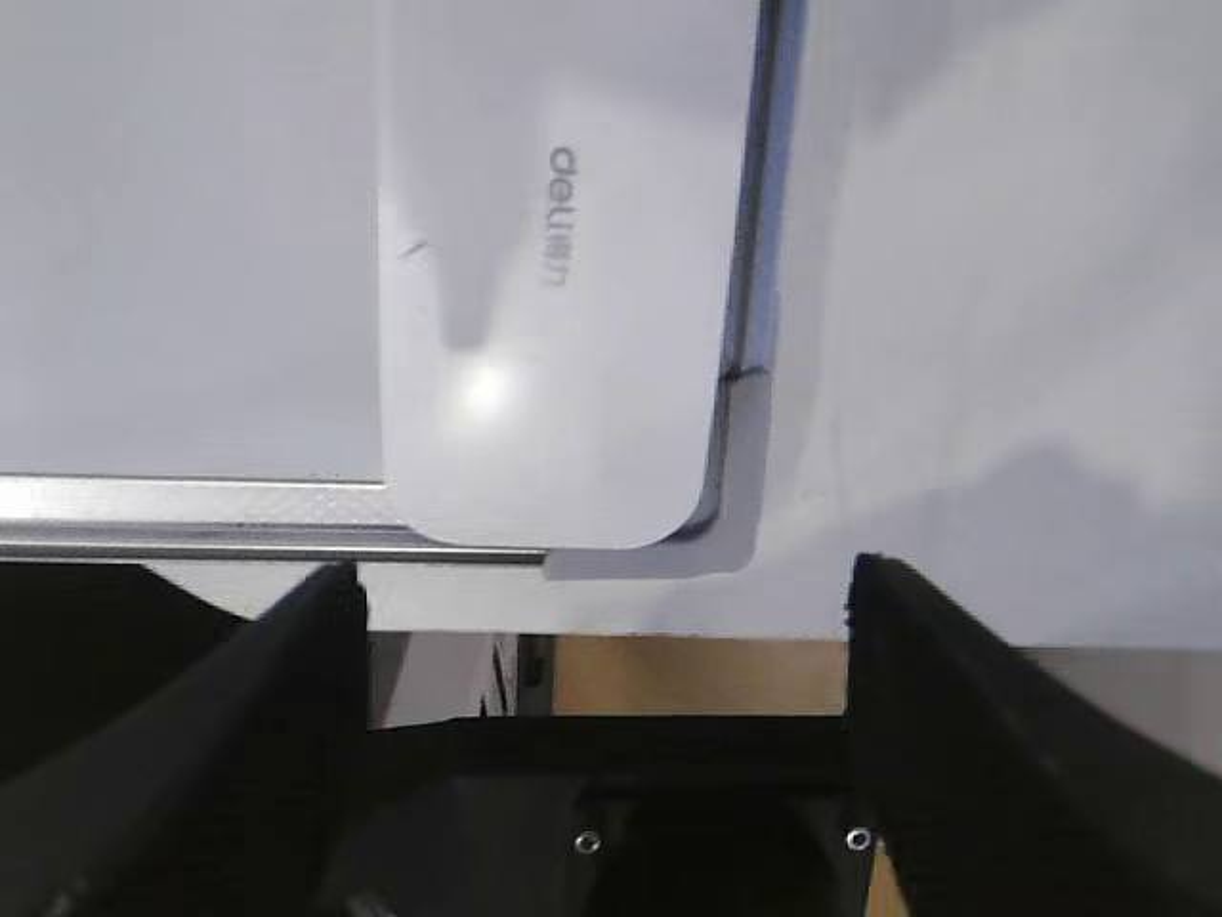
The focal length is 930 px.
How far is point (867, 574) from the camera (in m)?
0.113
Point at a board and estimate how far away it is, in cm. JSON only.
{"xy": [189, 230], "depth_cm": 19.1}
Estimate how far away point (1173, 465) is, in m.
0.229
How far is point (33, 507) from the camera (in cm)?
20.0
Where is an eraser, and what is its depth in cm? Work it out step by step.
Position in the image: (554, 287)
Edges: (381, 270), (730, 275)
Apparent span = sqrt((730 - 381)^2 + (275 - 270)^2) = 349 px
Physical span: about 6.0 cm
Depth = focal length * physical span / apparent span = 930 * 6.0 / 349 = 16.0 cm
